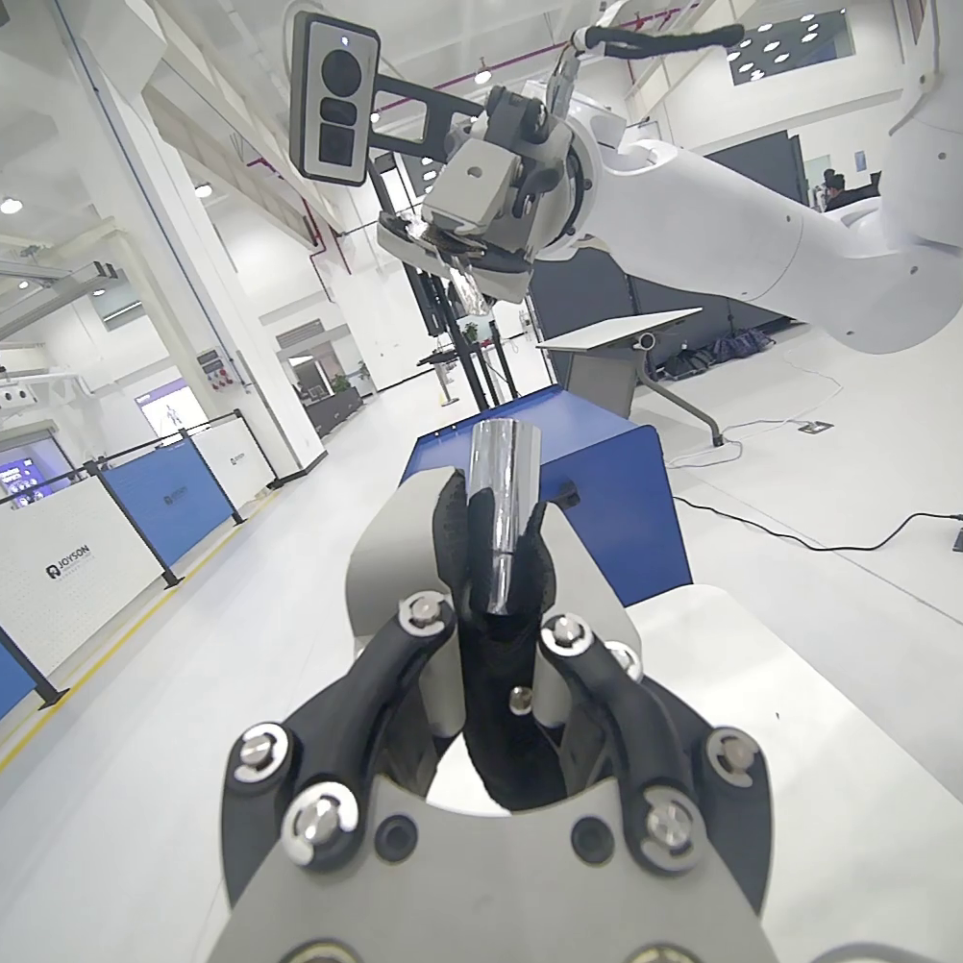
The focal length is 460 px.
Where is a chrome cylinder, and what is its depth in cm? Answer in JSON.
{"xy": [502, 508], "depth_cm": 12.0}
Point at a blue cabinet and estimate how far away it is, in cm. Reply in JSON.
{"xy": [585, 481], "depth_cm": 64.1}
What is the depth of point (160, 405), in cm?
566.0
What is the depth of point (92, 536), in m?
3.245
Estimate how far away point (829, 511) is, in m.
1.664
